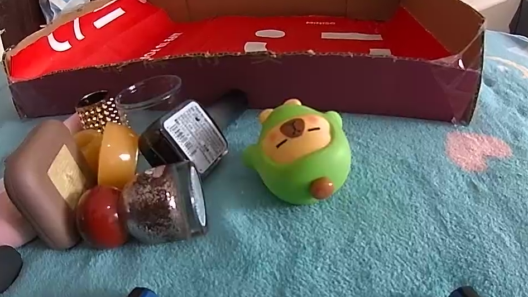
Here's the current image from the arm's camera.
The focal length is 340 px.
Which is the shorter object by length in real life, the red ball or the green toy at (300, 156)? The red ball.
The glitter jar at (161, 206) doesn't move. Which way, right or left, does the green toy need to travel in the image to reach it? Left.
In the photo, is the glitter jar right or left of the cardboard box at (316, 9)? Left.
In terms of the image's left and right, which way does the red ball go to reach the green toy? Right.
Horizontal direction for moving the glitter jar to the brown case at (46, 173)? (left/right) Left.
